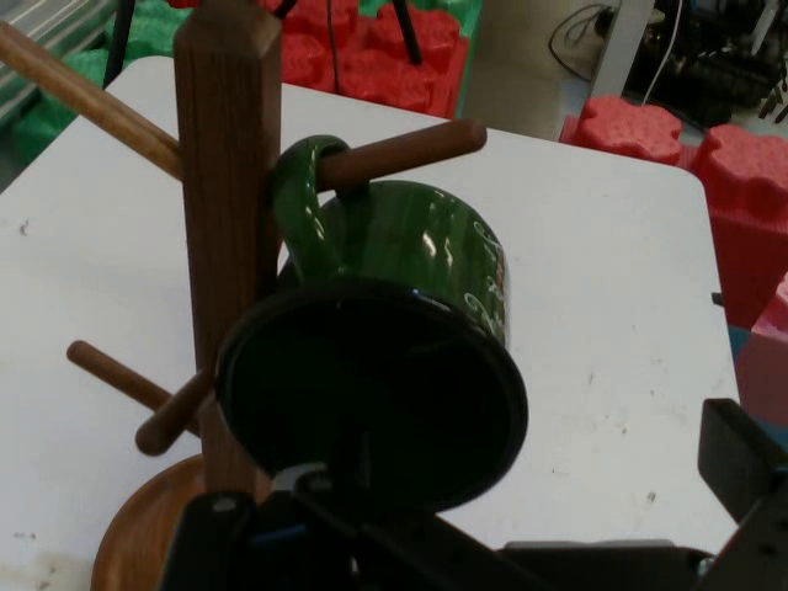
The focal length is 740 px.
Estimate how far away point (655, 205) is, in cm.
69.9
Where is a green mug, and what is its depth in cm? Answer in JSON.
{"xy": [378, 362], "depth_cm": 23.1}
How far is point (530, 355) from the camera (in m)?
0.545
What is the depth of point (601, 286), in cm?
61.0
